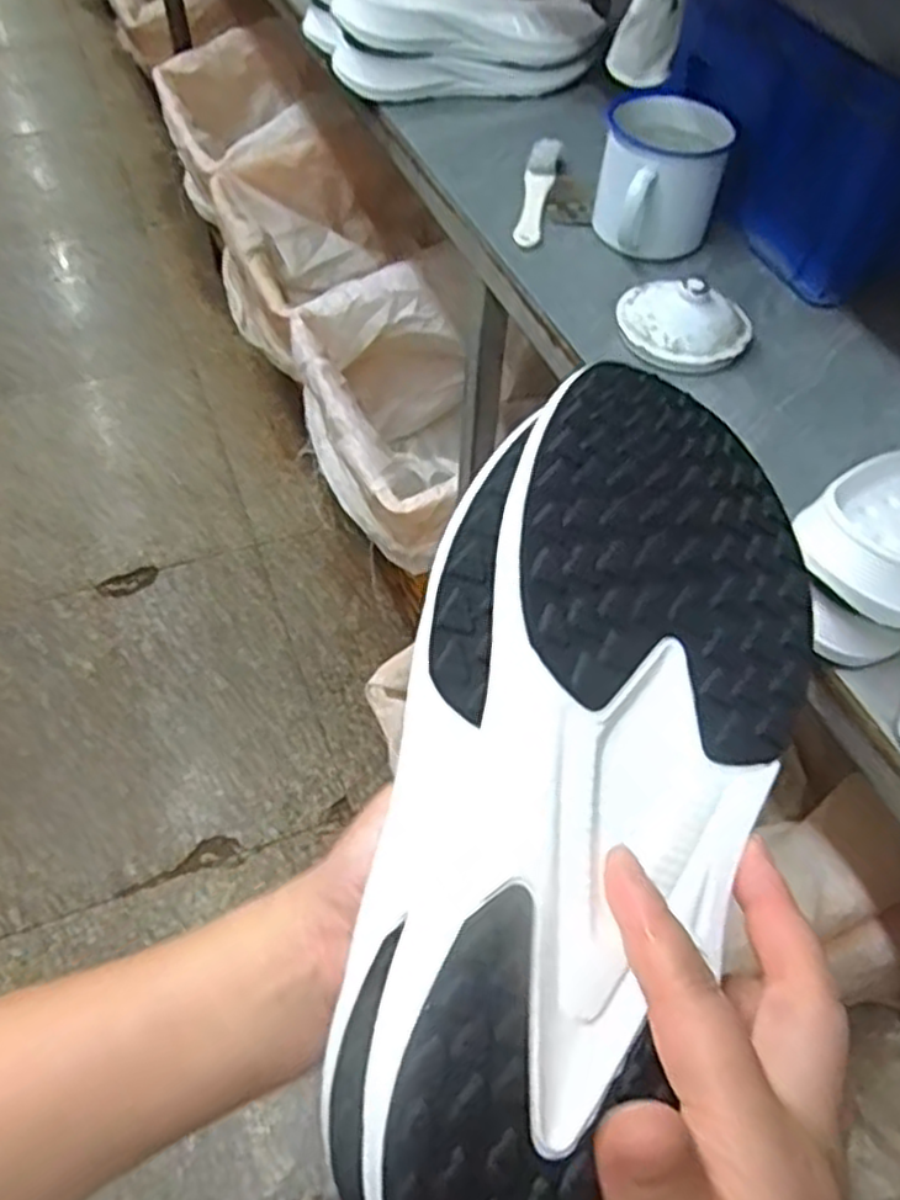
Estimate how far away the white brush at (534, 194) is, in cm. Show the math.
Opposite edges: (549, 138), (522, 249)
Real size parallel to the image plane ≈ 10.3 cm
Size in the image = sqrt((549 - 522)^2 + (249 - 138)^2) = 114 px
Focal length ≈ 880 px
Distance = focal length * real size / size in the image = 880 * 10.3 / 114 = 79.5 cm
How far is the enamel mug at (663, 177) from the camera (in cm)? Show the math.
Opposite edges: (681, 96), (632, 258)
Real size parallel to the image plane ≈ 14.2 cm
Size in the image = sqrt((681 - 632)^2 + (258 - 96)^2) = 169 px
Distance = focal length * real size / size in the image = 880 * 14.2 / 169 = 73.9 cm
